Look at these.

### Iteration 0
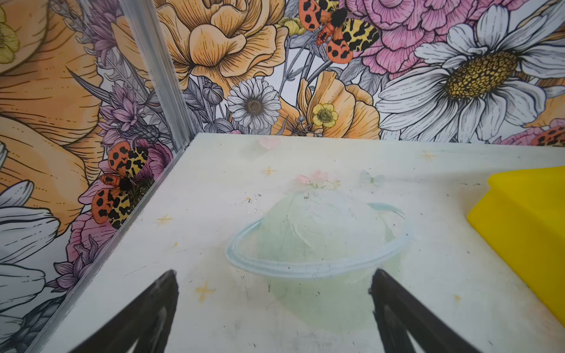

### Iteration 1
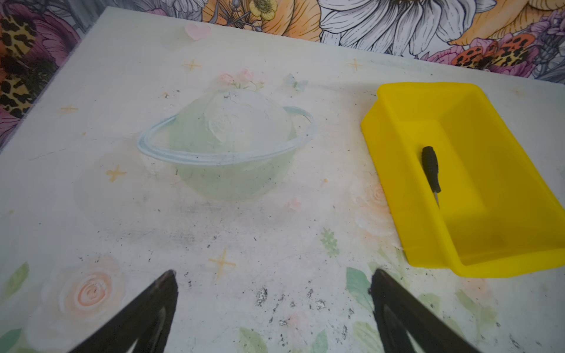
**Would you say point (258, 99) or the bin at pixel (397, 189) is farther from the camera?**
Point (258, 99).

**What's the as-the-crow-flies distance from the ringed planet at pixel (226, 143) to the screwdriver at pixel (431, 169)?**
12.7 inches.

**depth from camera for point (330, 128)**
13.5 inches.

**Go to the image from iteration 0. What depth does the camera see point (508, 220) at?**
9.6 inches.

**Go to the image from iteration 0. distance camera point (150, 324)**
2.9 inches.

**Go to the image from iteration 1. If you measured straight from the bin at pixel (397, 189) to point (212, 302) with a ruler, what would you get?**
10.6 inches.

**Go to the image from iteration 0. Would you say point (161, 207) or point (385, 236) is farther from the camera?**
Point (161, 207).

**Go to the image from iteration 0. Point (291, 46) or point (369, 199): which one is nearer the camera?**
Point (369, 199).

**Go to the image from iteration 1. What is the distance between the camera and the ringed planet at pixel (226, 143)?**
12.2 inches.

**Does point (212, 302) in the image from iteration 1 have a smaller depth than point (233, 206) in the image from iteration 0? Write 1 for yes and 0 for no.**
1

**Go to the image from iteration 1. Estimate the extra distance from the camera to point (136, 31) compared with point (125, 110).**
2.9 inches.

